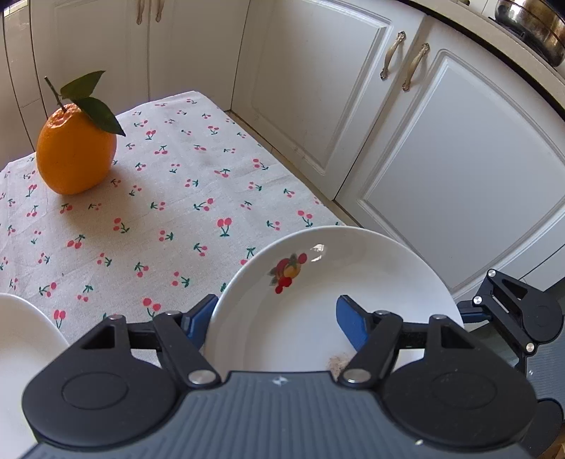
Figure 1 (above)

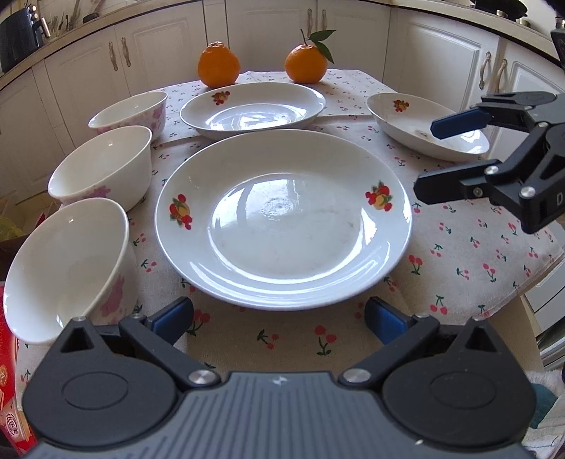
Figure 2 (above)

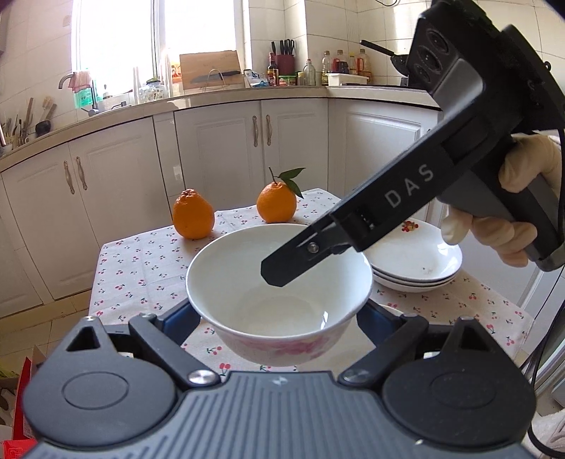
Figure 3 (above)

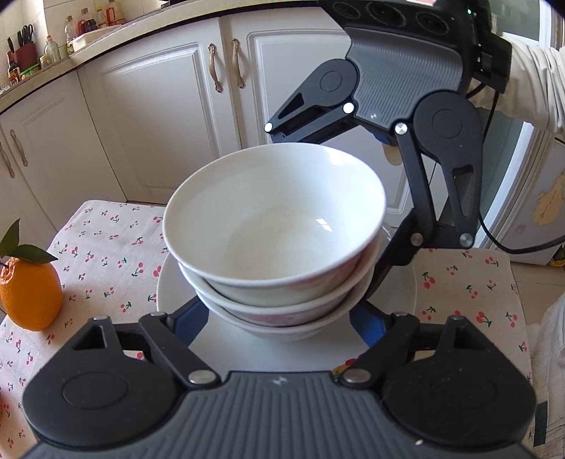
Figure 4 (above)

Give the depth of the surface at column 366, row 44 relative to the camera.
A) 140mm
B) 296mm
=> A)
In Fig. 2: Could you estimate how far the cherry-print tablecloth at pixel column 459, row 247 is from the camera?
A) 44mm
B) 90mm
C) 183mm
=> C)
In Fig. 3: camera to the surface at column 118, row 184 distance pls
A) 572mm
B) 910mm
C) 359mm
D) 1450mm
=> B)
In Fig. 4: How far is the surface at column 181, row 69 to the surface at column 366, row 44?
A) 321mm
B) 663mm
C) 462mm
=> B)
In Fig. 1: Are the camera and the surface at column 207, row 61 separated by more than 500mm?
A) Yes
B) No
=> A)
